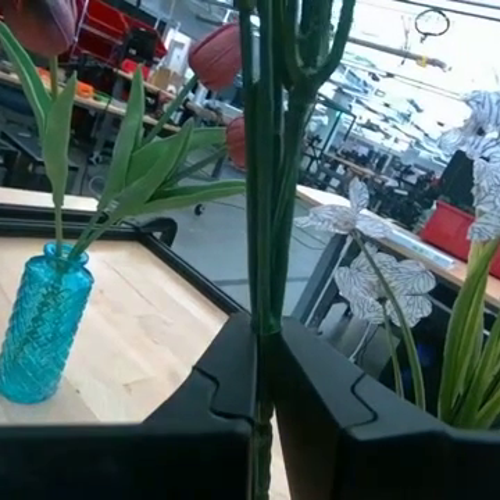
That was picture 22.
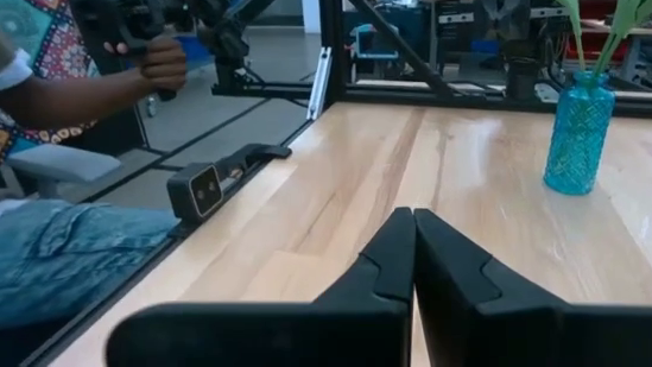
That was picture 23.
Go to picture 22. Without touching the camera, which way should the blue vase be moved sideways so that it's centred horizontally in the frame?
right
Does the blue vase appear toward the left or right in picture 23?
right
